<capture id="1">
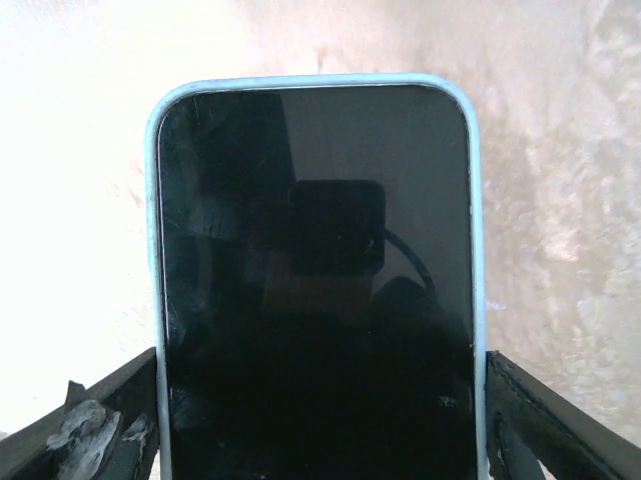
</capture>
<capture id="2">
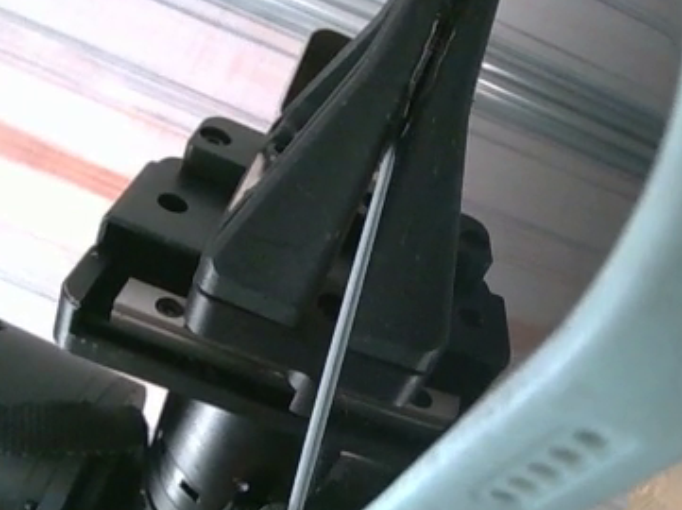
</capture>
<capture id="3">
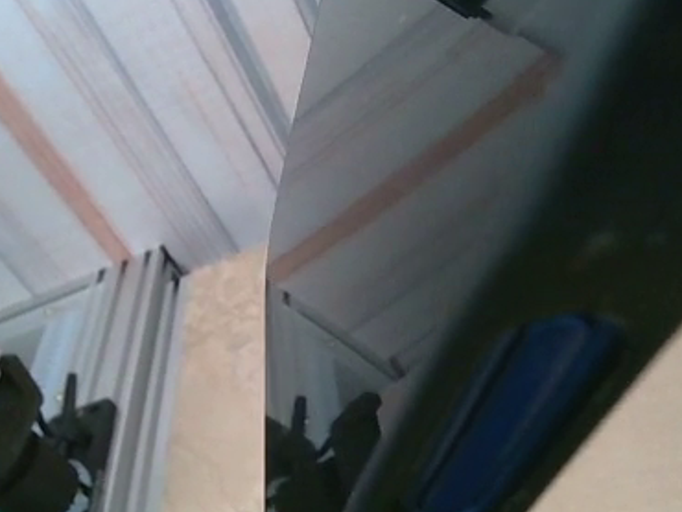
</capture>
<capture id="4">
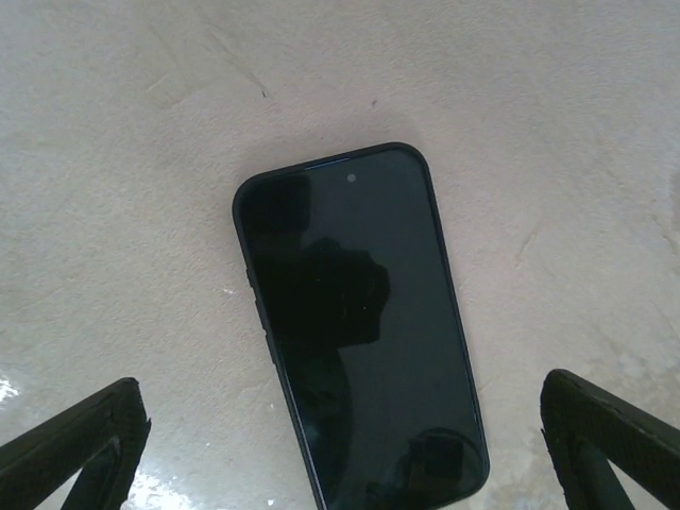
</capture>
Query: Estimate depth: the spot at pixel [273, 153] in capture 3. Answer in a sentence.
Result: The spot at pixel [273, 153] in capture 3 lies at roughly 72.8 cm from the camera.
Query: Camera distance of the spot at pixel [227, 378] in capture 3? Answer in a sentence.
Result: The camera sees the spot at pixel [227, 378] in capture 3 at a depth of 58.1 cm.
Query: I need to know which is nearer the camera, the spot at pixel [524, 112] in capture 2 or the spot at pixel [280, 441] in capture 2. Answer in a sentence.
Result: Of the spot at pixel [524, 112] in capture 2 and the spot at pixel [280, 441] in capture 2, nearest the camera position is the spot at pixel [280, 441] in capture 2.
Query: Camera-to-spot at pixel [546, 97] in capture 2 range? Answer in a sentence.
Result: The distance from the camera to the spot at pixel [546, 97] in capture 2 comes out to 74.5 cm.
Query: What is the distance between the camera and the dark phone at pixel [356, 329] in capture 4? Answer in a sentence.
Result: The camera sees the dark phone at pixel [356, 329] in capture 4 at a depth of 16.1 cm.
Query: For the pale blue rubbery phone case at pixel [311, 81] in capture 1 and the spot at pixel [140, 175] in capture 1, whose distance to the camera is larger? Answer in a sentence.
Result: As for the pale blue rubbery phone case at pixel [311, 81] in capture 1 and the spot at pixel [140, 175] in capture 1, the farther away is the spot at pixel [140, 175] in capture 1.
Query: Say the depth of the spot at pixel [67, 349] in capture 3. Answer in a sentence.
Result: By my estimate, the spot at pixel [67, 349] in capture 3 is 70.5 cm from the camera.
